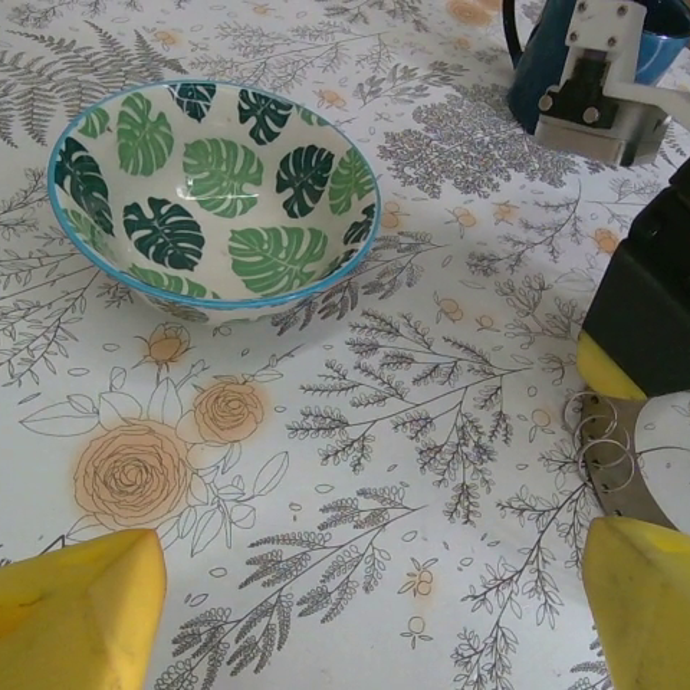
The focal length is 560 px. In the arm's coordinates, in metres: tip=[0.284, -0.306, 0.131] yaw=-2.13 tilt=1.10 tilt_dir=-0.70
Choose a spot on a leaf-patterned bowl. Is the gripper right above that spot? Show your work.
Leaf-patterned bowl: at (212, 194)
Going straight down, the gripper lands at: (286, 649)
Gap right in the picture ≈ -0.052 m
Gap up in the picture ≈ 0.186 m
Picture right, in the arm's axes = (cos(yaw), sin(yaw)) = (cos(-2.13), sin(-2.13)) = (-0.531, -0.848)
Picture up, in the arm's axes = (-sin(yaw), cos(yaw)) = (0.848, -0.531)
Move = gap right · picture right + gap up · picture up = -0.052 · (-0.531, -0.848) + 0.186 · (0.848, -0.531) = (0.185, -0.055) m
New position = tip + move = (0.284, -0.306) + (0.185, -0.055) = (0.469, -0.361) m
Length of the move = √(0.185² + (-0.055)²) = 0.193 m
Lined up (within 0.02 m)? 0.193 ≥ 0.02, so no
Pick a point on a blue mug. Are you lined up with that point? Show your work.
Blue mug: at (663, 46)
Going straight down, the gripper lands at: (286, 649)
Gap right in the picture ≈ 0.182 m
Gap up in the picture ≈ 0.297 m
Picture right, in the arm's axes = (cos(yaw), sin(yaw)) = (cos(-2.13), sin(-2.13)) = (-0.531, -0.848)
Picture up, in the arm's axes = (-sin(yaw), cos(yaw)) = (0.848, -0.531)
Move = gap right · picture right + gap up · picture up = 0.182 · (-0.531, -0.848) + 0.297 · (0.848, -0.531) = (0.155, -0.312) m
New position = tip + move = (0.284, -0.306) + (0.155, -0.312) = (0.439, -0.618) m
Length of the move = √(0.155² + (-0.312)²) = 0.348 m
Lined up (within 0.02 m)? 0.348 ≥ 0.02, so no
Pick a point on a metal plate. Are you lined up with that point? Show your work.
Metal plate: at (605, 430)
Going straight down, the gripper lands at: (286, 649)
Gap right in the picture ≈ 0.142 m
Gap up in the picture ≈ 0.094 m
Picture right, in the arm's axes = (cos(yaw), sin(yaw)) = (cos(-2.13), sin(-2.13)) = (-0.531, -0.848)
Picture up, in the arm's axes = (-sin(yaw), cos(yaw)) = (0.848, -0.531)
Move = gap right · picture right + gap up · picture up = 0.142 · (-0.531, -0.848) + 0.094 · (0.848, -0.531) = (0.004, -0.170) m
New position = tip + move = (0.284, -0.306) + (0.004, -0.170) = (0.288, -0.476) m
Length of the move = √(0.004² + (-0.170)²) = 0.170 m
Lined up (within 0.02 m)? 0.170 ≥ 0.02, so no
